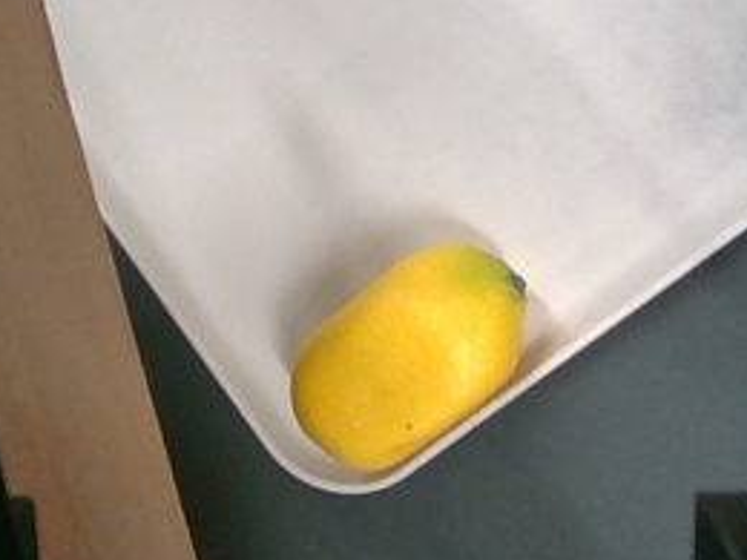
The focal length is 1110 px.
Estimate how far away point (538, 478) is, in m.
0.362
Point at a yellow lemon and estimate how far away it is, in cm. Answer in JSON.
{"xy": [406, 357], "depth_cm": 32.2}
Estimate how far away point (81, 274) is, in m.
0.221
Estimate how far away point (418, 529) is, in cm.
37.3
